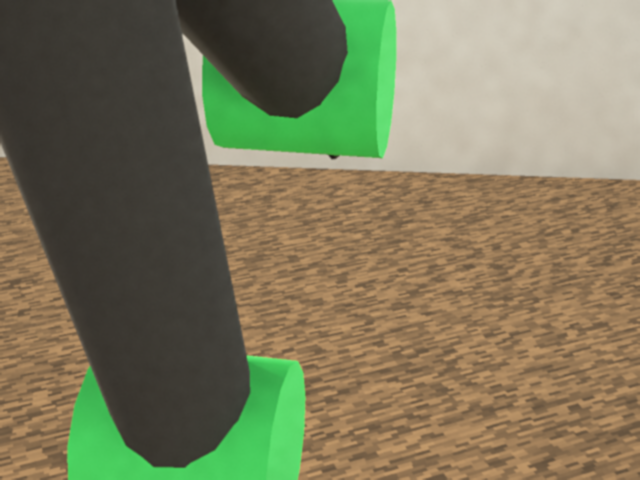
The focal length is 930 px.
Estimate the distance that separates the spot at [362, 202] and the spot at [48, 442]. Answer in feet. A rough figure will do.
approximately 5 ft
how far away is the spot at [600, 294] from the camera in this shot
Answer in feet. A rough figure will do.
approximately 9 ft
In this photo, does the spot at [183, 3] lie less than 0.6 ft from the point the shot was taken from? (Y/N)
N
